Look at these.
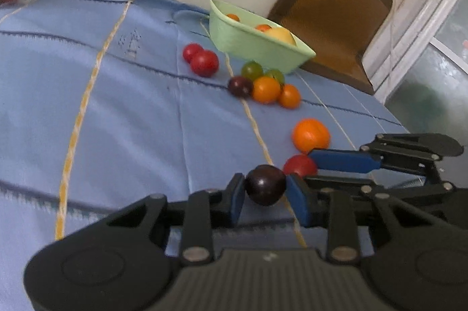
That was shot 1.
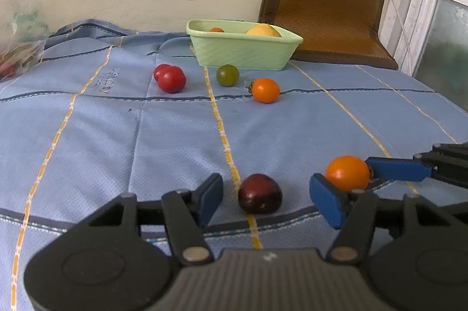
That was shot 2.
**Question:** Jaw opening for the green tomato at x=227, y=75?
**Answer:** I'd estimate 2.7 cm.

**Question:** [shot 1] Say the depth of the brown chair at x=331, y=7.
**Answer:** Its depth is about 55.3 cm.

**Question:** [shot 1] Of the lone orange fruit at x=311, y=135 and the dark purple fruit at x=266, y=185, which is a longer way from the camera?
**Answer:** The lone orange fruit, by depth.

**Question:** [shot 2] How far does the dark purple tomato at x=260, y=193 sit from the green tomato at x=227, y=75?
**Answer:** That's roughly 17.6 cm.

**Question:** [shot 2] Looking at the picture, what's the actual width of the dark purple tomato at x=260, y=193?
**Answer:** It measures about 2.6 cm.

